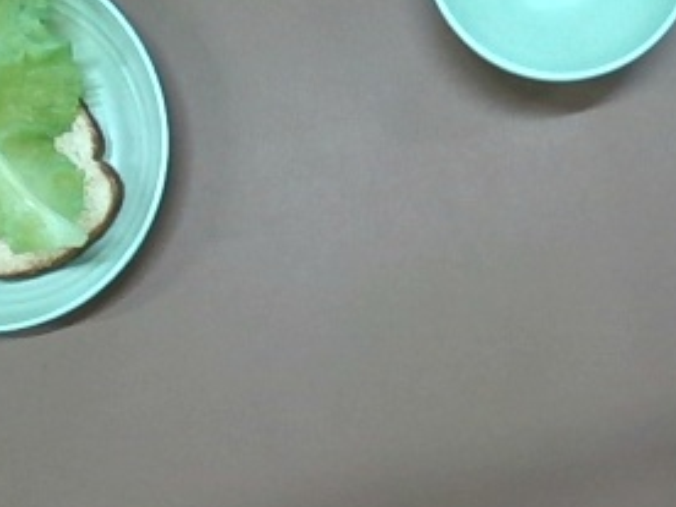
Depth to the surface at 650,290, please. 50.5cm
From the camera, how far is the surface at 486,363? 51.2cm
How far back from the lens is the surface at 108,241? 52.5cm
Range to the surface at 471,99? 51.8cm
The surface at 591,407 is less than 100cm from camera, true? yes
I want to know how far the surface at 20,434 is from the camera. 53.6cm
